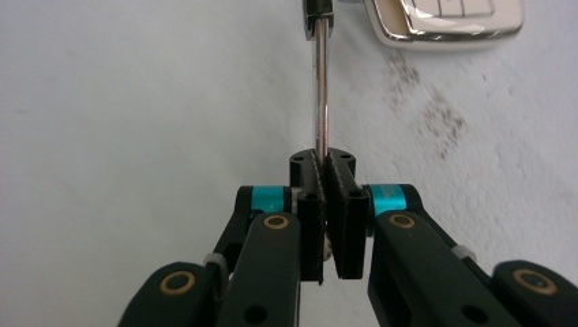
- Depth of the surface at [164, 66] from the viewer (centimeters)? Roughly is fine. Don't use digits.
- fourteen centimetres
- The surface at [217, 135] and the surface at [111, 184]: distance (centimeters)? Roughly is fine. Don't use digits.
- five centimetres
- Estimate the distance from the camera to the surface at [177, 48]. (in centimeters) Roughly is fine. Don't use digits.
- fourteen centimetres
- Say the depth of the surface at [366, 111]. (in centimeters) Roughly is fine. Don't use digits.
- thirteen centimetres
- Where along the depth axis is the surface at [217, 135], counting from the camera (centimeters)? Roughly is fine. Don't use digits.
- thirteen centimetres
